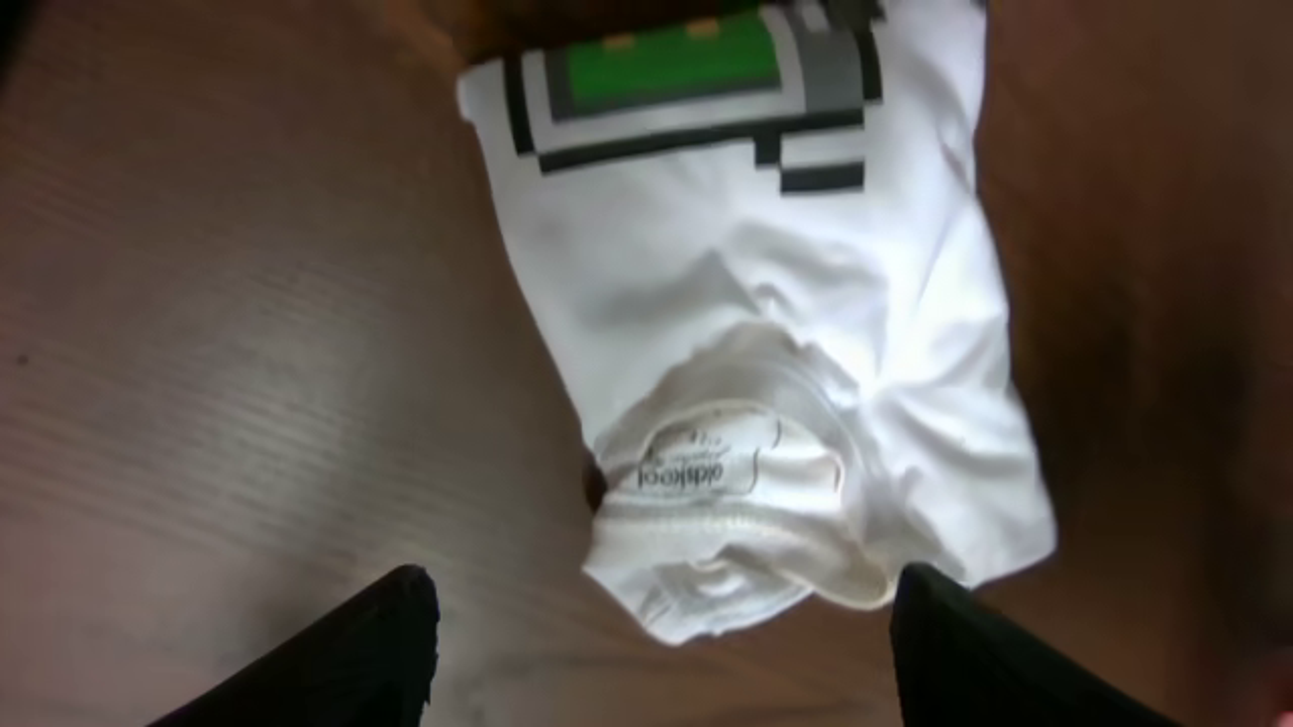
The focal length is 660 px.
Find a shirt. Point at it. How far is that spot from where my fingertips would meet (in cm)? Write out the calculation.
Where the fingertips would meet: pixel (644, 596), depth ≈ 9.5 cm
Shirt: pixel (768, 346), depth ≈ 21.7 cm
Ahead = object depth − fingertip depth = 21.7 − 9.5 = 12.2 cm
Right of the fingertips ≈ 4.0 cm
Down from the fingertips ≈ -4.0 cm
Straight-line distance = √(ahead² + right² + down²) = √(12.2² + 4.0² + (-4.0)²) = 13.4 cm
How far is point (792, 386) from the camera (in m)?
0.22
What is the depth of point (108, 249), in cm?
19.1
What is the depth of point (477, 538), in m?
0.25
